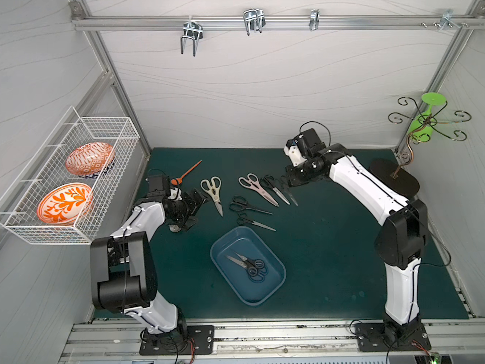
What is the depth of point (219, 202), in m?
1.048
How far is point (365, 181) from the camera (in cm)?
59.2
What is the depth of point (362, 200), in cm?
59.3
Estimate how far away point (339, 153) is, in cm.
65.1
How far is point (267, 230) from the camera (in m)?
0.983
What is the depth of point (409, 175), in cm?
111.5
